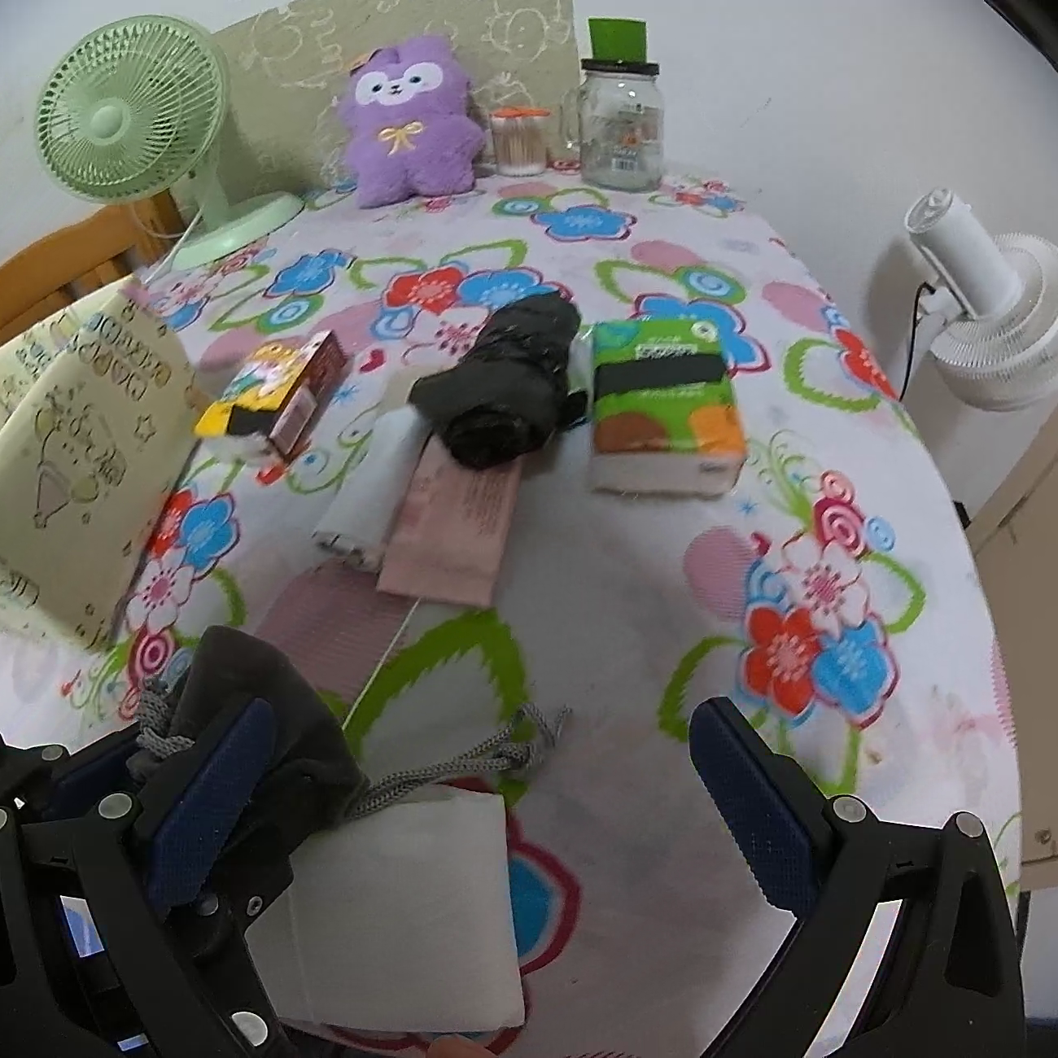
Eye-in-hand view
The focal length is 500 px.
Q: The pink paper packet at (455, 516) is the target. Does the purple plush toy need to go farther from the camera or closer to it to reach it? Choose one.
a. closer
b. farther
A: a
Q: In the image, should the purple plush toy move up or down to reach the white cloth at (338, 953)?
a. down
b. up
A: a
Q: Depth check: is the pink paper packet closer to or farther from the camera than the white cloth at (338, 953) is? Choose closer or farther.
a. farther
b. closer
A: a
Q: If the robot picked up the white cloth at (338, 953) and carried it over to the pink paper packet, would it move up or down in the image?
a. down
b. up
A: b
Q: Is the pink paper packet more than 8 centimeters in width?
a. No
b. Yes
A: a
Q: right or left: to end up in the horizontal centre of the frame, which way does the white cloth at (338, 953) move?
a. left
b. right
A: b
